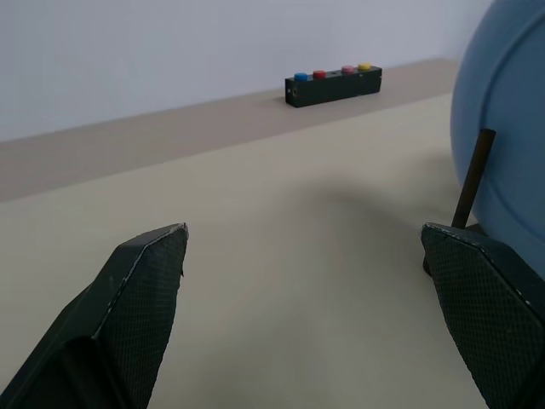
Of point (135,374) and point (447,309), which one is farther from the camera?

point (447,309)

Please tell me the depth of point (484,246) as seen from the camera.

7.4 cm

How much distance separates the camera from point (122,256)?

7.1 cm

Need depth of point (449,293) from the camera.

8.5 cm

Compute the depth of point (487,335) in camera coordinates.

6.9 cm

Looking at this photo, what's the depth of point (168,308)?

8.3 cm

